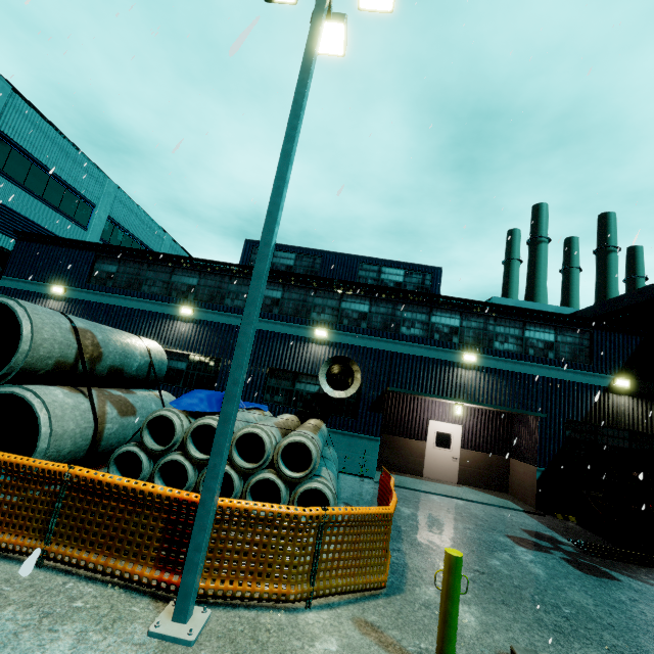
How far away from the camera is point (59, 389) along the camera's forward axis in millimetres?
7340

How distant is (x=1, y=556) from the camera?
174 inches

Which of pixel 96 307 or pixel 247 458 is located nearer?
pixel 247 458

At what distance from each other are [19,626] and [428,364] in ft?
41.3

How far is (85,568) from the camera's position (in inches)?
168

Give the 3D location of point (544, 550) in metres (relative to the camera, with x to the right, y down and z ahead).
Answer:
(5.53, 5.68, 8.32)

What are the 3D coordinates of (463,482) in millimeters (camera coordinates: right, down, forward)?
(5971, 6821, 14312)

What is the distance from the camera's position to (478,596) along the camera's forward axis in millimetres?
5570

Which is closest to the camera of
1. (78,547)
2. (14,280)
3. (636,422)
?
(78,547)

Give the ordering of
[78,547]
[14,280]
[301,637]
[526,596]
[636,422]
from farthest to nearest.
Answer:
[14,280] → [636,422] → [526,596] → [78,547] → [301,637]

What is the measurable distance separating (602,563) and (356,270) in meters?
14.1

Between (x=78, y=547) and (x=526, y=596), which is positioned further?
(x=526, y=596)

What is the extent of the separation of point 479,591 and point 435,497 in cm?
625

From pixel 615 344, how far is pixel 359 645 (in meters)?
15.1

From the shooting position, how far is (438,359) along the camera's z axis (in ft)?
44.3

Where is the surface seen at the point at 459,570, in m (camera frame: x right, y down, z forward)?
(1.51, 2.78, 3.73)

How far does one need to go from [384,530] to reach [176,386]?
11.2m

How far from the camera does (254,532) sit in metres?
4.43

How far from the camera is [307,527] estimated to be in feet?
15.0

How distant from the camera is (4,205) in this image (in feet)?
56.3

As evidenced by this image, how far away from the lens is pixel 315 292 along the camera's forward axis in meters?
14.4

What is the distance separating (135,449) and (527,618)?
8234mm

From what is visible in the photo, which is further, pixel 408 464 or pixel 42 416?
pixel 408 464
